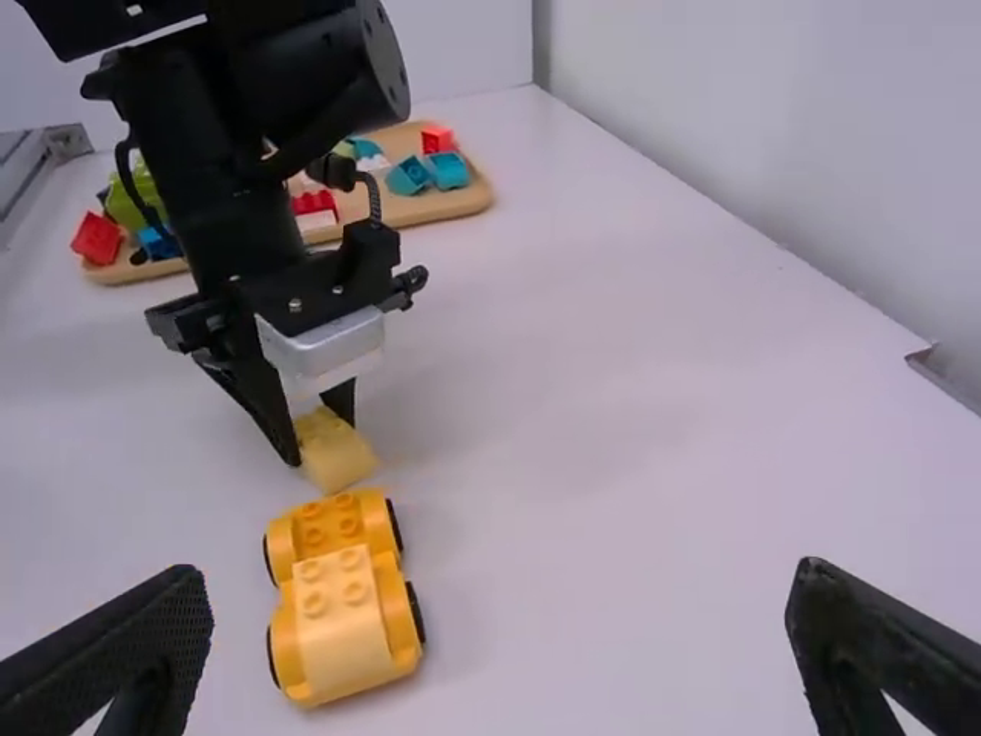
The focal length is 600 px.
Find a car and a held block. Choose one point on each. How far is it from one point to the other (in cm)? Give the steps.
Car: at (341, 612), depth ≈ 23.1 cm
Held block: at (331, 450), depth ≈ 32.7 cm
Difference across the image ≈ 5.8 cm
Depth difference = 32.7 - 23.1 = 9.6 cm
Distance = √(difference across the image² + depth difference²) = √(5.8² + 9.6²) = 11.2 cm
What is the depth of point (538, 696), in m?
0.241
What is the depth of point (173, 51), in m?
0.244
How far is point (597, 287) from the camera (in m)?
0.472
